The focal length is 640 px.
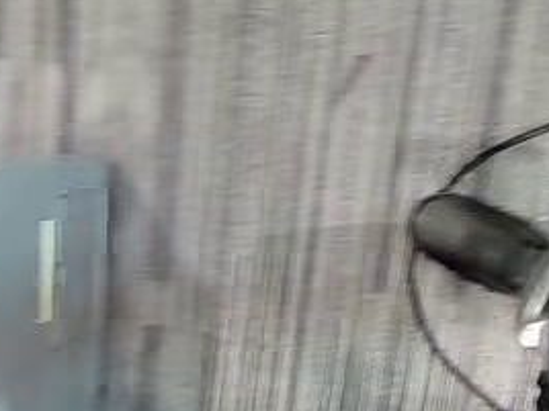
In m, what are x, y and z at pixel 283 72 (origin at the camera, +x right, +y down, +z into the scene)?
(0.006, -0.126, 0.633)

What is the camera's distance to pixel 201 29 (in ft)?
2.10

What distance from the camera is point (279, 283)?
0.64m

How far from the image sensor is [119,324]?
65.5 centimetres

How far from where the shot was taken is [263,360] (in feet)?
2.12

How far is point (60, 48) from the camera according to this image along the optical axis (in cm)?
66.2

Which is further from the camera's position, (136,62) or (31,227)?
(136,62)

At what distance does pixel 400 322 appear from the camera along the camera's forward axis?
0.63m

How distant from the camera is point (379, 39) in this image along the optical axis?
627 mm

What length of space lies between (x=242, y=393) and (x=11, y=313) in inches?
11.27

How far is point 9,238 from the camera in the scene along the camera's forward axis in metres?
0.44

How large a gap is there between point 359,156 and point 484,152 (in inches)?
4.19

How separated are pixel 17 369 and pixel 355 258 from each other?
0.33 meters

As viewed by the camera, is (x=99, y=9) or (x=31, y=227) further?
(x=99, y=9)

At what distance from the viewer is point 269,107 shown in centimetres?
63.4

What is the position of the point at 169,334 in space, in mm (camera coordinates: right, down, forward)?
(-108, 132, 650)

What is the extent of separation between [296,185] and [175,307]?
0.17 meters

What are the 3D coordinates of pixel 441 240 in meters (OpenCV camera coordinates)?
(0.145, 0.032, 0.609)

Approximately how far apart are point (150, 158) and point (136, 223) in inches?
2.68

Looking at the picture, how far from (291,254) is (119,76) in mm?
249
